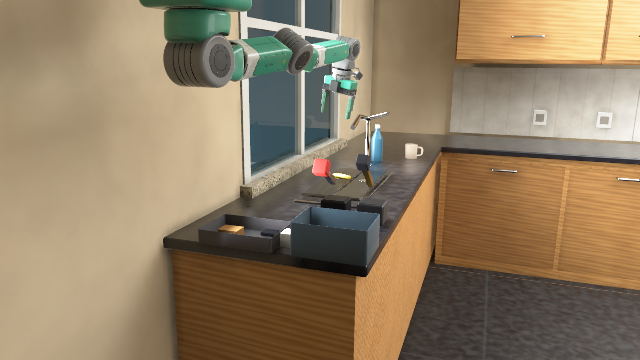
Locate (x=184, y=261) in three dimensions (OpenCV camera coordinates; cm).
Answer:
(-46.1, 27.7, 169.8)

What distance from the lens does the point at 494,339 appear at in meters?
2.747

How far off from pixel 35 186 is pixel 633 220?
11.349ft

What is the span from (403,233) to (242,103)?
96.7 centimetres

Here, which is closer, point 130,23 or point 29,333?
point 29,333

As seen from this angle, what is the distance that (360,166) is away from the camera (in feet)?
5.337

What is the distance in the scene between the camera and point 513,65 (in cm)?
397.6

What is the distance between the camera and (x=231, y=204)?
81.32 inches

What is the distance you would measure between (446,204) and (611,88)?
1.525 meters

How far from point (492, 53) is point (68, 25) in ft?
9.692

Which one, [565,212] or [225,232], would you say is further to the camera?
[565,212]

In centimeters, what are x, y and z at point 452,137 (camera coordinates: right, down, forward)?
(106.4, -34.1, 400.5)

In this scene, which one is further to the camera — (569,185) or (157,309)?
(569,185)

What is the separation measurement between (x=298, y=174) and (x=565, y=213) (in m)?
1.968

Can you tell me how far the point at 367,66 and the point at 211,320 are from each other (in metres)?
2.963

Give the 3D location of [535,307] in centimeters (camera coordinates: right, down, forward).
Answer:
(134.5, 79.6, 311.3)

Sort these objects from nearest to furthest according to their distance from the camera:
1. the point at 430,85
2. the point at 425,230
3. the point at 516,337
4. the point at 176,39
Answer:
1. the point at 176,39
2. the point at 516,337
3. the point at 425,230
4. the point at 430,85

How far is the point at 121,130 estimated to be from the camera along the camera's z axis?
4.717 ft

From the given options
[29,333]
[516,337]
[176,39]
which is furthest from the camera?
[516,337]

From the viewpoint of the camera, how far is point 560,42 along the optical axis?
3345 mm

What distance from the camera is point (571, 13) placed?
3.288m

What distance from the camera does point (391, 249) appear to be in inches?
82.05

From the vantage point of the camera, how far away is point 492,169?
11.338 feet
